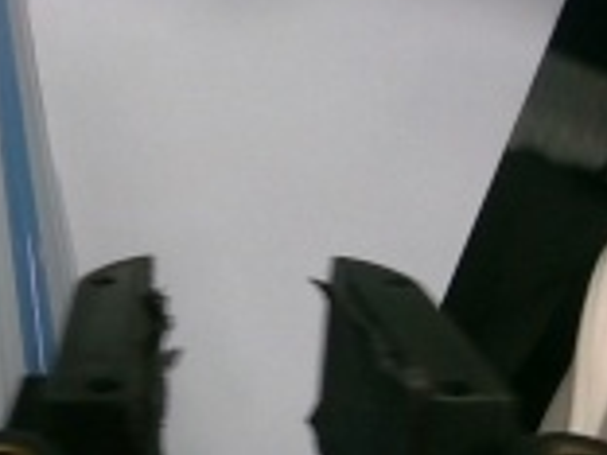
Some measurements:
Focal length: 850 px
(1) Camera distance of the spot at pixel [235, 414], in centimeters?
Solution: Close to 19.2cm.
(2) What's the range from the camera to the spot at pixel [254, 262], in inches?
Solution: The depth is 9.0in.
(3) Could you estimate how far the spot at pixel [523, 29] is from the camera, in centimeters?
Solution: 36.3cm.
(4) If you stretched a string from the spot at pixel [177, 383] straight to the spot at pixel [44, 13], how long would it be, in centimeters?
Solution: About 15.2cm, straight-line.
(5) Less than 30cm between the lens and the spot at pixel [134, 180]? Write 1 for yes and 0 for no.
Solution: 1
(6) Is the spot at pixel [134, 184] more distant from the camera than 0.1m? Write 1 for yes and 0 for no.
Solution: 1
